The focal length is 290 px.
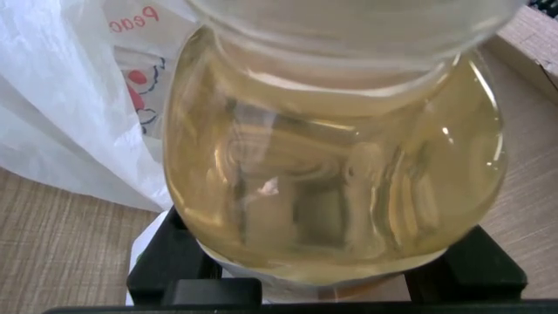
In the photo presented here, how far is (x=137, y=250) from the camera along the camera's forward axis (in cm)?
18.2

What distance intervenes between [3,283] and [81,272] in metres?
0.03

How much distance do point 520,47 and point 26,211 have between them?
1.244ft

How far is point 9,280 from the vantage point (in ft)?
0.49

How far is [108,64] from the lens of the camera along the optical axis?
0.613ft

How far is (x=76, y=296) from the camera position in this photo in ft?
0.53

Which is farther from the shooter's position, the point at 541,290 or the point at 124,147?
the point at 541,290

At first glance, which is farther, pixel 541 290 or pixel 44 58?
pixel 541 290

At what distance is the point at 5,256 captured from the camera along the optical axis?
0.508 ft

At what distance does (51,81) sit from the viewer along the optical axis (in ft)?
0.58

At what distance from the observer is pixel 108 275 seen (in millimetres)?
177

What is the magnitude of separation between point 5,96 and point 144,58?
0.14 metres

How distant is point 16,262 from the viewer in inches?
6.13

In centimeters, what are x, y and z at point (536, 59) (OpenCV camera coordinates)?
(20.1, -7.4, 22.1)

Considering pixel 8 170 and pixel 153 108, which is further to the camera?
pixel 153 108

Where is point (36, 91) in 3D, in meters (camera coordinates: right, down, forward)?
(-0.155, -0.041, 0.180)

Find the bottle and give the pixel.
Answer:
(331, 174)

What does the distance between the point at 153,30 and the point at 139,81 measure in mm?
57
